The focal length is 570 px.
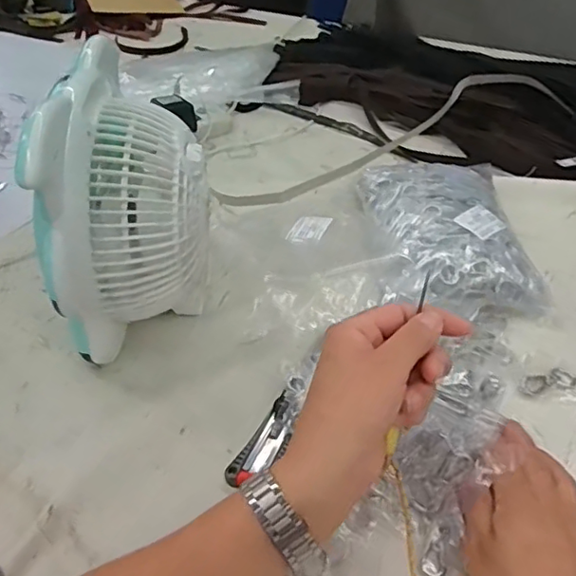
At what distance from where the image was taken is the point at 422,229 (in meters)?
0.646

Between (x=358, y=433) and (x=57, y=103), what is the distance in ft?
1.070

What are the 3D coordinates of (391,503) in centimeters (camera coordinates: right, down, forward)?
(7.7, 16.4, 44.8)

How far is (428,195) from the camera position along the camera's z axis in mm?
688

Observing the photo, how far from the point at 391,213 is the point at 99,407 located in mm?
394

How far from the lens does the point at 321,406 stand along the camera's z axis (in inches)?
14.28

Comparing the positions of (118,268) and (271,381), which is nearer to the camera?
(118,268)

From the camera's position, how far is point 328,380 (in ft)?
1.213

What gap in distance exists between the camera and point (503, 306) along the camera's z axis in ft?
2.065

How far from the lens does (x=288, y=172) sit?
0.843 m

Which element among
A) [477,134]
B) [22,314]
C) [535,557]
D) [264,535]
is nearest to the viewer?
[264,535]

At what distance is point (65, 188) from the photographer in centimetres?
41.7

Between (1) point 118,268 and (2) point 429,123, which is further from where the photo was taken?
(2) point 429,123

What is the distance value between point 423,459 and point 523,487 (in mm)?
70

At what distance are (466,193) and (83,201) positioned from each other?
1.483 ft

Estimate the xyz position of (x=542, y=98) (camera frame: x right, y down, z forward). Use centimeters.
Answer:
(39.2, -29.6, 93.8)

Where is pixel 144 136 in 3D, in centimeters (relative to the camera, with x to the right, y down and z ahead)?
(-12.1, -12.8, 47.1)

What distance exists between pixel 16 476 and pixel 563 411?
0.476 meters

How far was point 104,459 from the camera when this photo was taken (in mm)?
452

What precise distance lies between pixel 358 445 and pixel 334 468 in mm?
20

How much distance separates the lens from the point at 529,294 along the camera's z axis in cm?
62.1

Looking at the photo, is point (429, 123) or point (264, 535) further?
point (429, 123)

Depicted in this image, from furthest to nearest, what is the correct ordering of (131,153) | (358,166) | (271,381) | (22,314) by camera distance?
(358,166) > (22,314) > (271,381) > (131,153)
